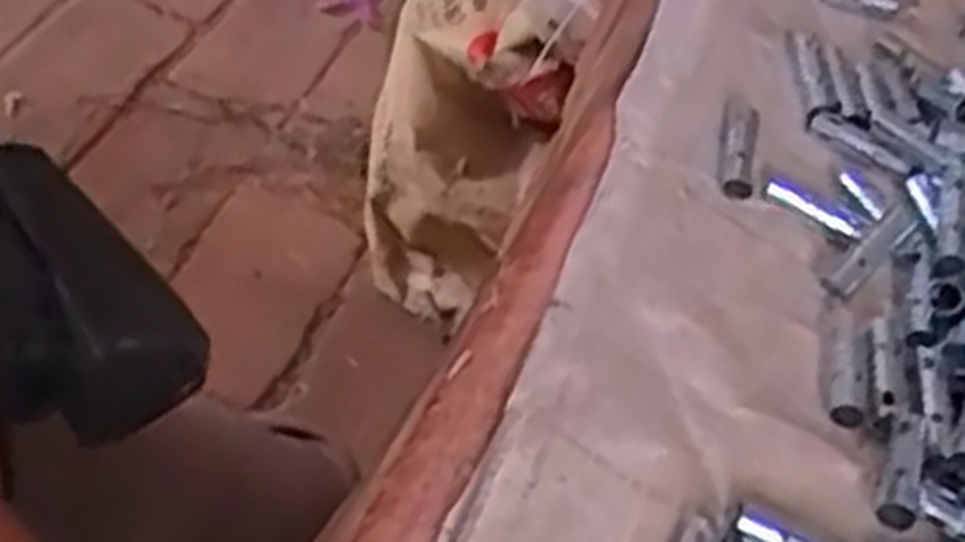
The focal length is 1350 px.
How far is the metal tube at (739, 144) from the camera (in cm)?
47.7
